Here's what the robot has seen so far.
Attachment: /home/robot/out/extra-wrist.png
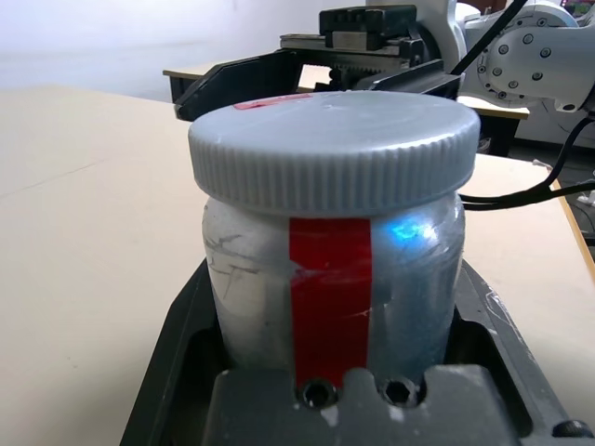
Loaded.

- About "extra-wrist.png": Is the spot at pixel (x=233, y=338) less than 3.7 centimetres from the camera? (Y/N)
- N.
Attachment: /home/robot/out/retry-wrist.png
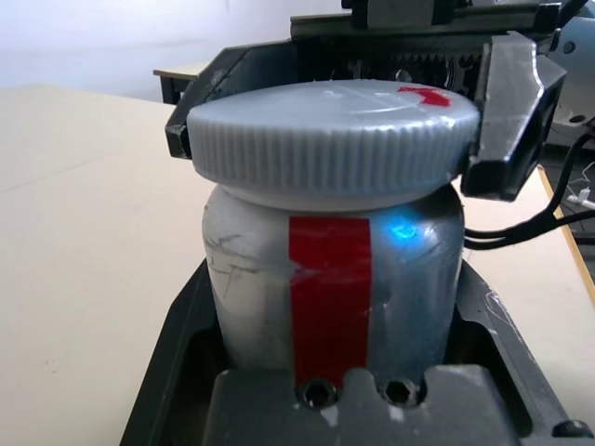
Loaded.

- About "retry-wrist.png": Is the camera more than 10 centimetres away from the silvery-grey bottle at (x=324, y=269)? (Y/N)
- N.
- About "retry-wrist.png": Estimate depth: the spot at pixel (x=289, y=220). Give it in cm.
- Approximately 6.4 centimetres.
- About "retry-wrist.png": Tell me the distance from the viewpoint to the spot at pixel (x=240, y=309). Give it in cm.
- I'd say 7.1 centimetres.
